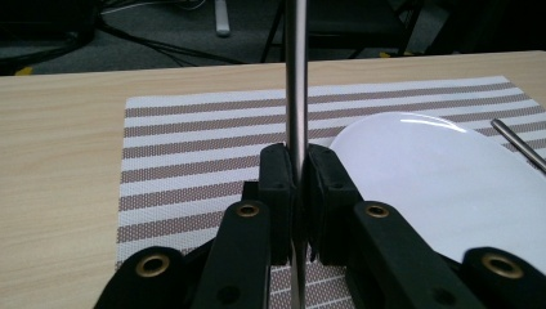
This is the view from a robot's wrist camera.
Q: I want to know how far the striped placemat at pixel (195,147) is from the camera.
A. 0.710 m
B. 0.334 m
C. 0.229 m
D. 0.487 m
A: C.
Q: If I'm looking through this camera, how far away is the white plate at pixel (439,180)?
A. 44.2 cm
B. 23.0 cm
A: B.
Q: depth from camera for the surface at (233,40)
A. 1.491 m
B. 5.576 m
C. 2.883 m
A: A.
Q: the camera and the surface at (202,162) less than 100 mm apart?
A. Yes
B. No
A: B.
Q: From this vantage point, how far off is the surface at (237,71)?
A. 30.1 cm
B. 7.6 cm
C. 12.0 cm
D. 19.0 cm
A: A.
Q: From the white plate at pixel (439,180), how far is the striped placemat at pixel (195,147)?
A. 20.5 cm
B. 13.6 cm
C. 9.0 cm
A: A.
